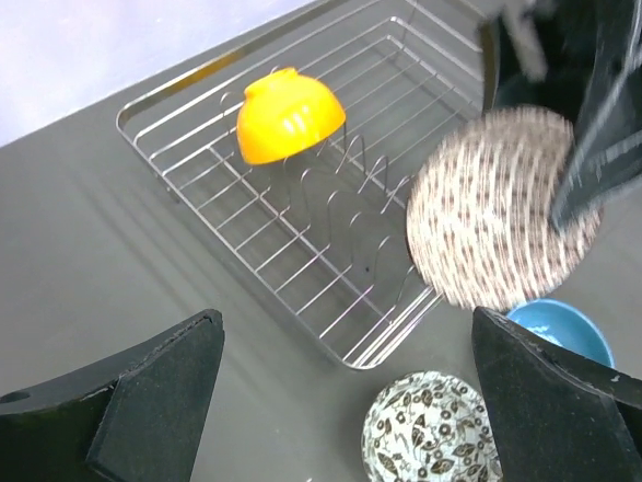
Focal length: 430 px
1. On which side, left or right, of the fingers is the dish rack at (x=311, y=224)?
Left.
2. Hey, is the blue bowl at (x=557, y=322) within 0.1 metres of your fingertips right now? True or false?
False.
3. How much further along its pointing direction must the tool tip go to reach the level of the dish rack (metres)?
Approx. 0.25 metres.
